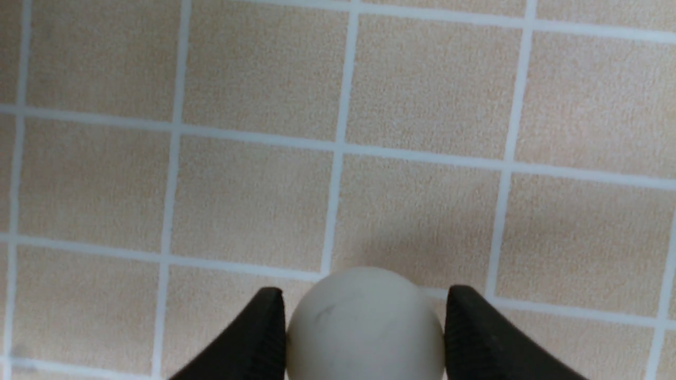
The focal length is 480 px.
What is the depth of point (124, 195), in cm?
14.1
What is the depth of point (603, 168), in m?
0.132
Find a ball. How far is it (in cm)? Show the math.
Location: (365, 334)
Opposite edges: (289, 323), (440, 323)
Size in the image = 440 - 289 = 151 px
Physical size ≈ 3.5 cm
Depth = focal length * physical size / size in the image = 480 * 3.5 / 151 = 11.1 cm
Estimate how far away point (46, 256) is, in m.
0.145
